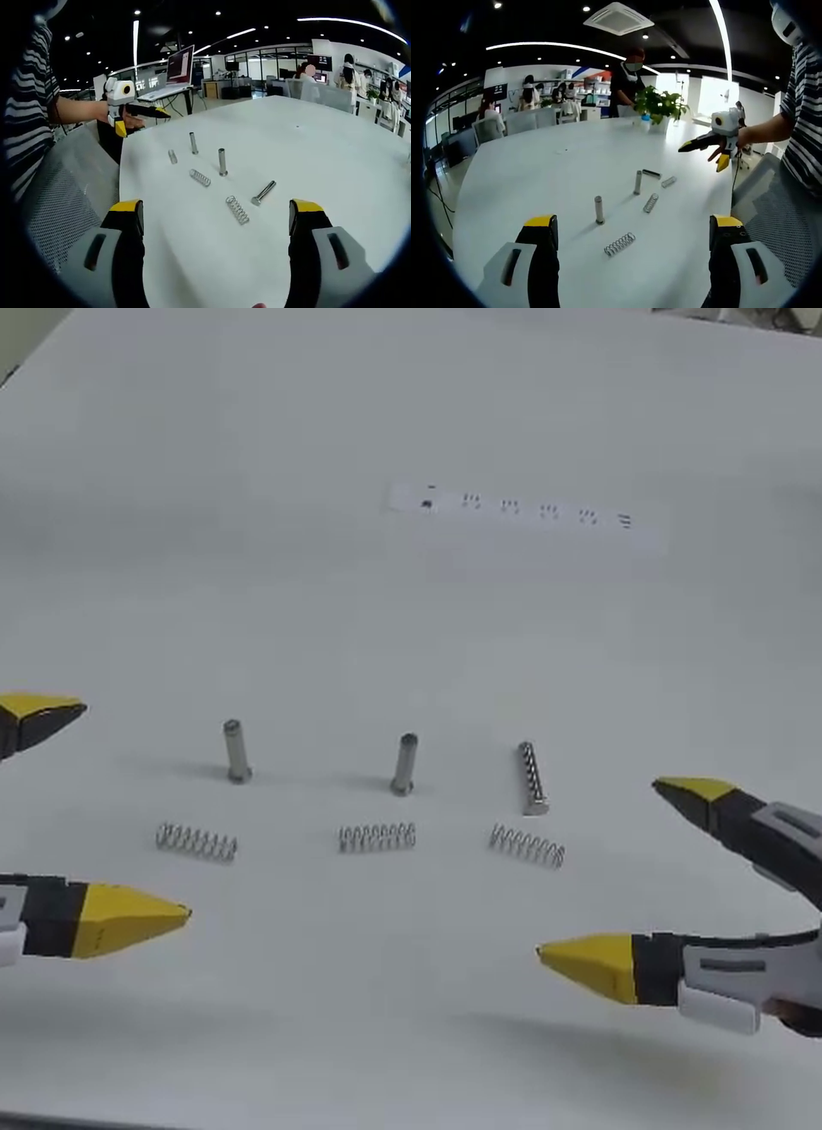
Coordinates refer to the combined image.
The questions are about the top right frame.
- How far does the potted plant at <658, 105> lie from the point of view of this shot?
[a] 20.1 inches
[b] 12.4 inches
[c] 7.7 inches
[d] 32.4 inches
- [d]
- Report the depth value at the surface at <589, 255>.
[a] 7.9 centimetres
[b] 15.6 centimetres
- [b]
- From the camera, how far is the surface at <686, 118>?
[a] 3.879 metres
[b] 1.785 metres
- [a]
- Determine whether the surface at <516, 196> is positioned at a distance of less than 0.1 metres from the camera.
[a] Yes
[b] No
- [b]
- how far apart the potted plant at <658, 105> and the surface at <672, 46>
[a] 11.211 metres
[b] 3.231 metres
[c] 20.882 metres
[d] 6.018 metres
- [b]
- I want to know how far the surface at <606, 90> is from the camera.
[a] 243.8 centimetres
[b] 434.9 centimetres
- [b]
